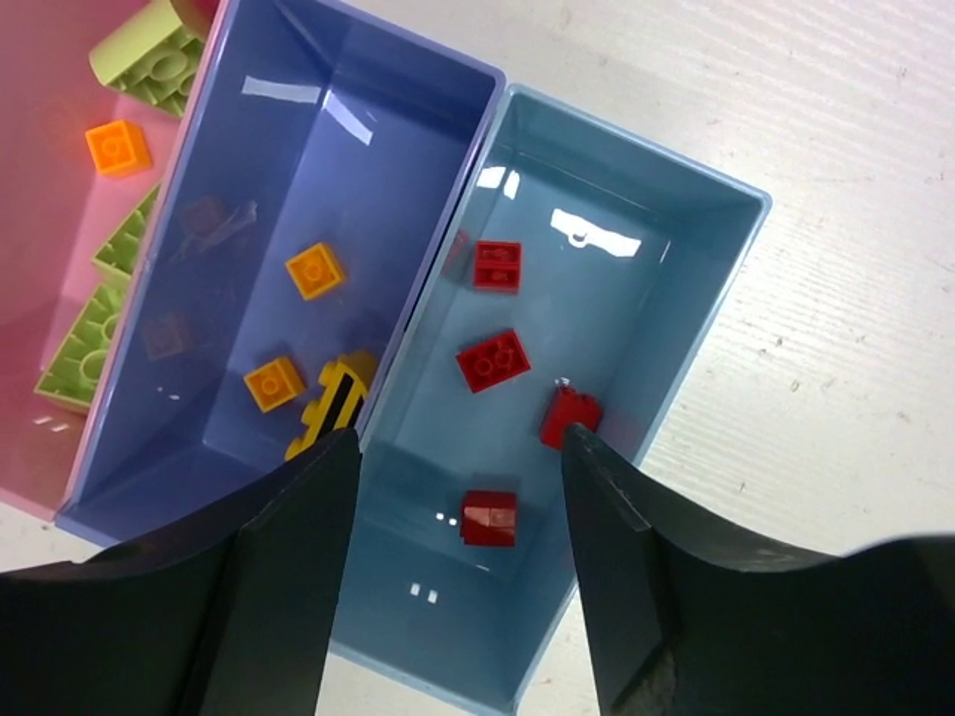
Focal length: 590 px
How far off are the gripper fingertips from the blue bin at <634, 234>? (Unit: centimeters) 11.3 cm
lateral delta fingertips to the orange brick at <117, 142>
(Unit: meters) left 0.127 m
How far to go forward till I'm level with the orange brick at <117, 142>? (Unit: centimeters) 11.9 cm
